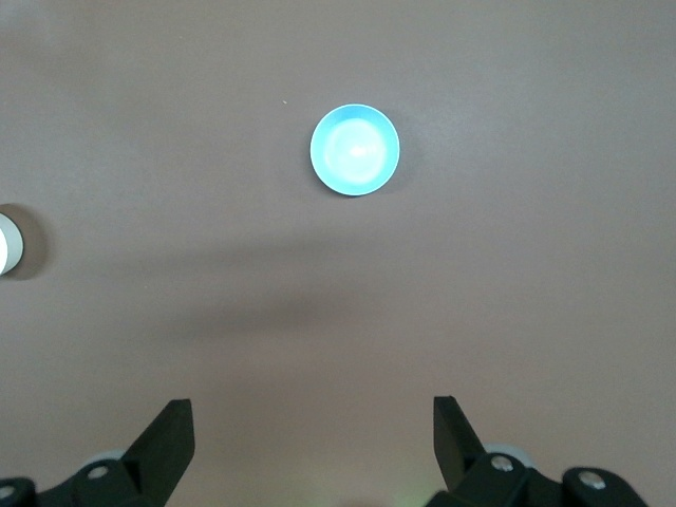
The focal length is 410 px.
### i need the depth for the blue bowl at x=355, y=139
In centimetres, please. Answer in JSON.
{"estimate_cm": 58.5}

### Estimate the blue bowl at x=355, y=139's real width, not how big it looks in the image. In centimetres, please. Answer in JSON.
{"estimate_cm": 12.3}

